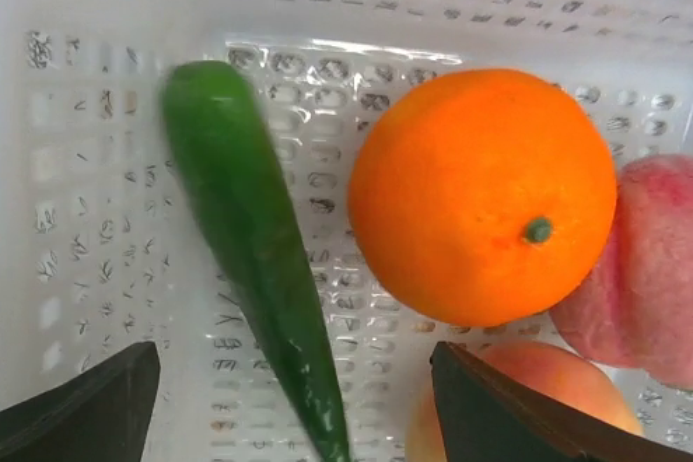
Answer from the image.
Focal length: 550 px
my fingertips and the orange fruit located at 483,184, less than 4.1 inches apart? True or false?
True.
Where does the red fruit located at 679,275 sit laterally compared with the fingertips?
4.2 inches to the right.
how far from the dark green long vegetable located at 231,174 are the gripper tips right now
2.1 inches.
how far forward along the gripper's axis is the red fruit located at 679,275 relative to the finger tips
0.7 inches.
